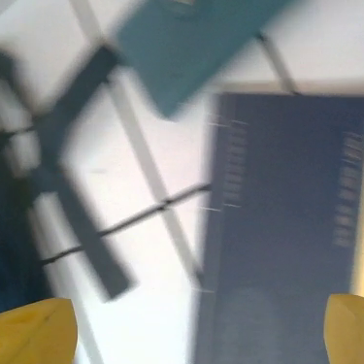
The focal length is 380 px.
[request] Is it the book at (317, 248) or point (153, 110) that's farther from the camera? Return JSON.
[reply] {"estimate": "point (153, 110)"}
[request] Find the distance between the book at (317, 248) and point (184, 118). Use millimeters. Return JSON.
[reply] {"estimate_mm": 109}
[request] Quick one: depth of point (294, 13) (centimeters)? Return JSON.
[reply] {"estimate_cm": 20.5}
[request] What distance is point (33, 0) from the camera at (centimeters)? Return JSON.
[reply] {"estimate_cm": 28.5}
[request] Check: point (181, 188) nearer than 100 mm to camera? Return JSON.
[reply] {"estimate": false}
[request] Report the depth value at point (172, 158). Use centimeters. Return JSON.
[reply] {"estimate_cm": 24.2}
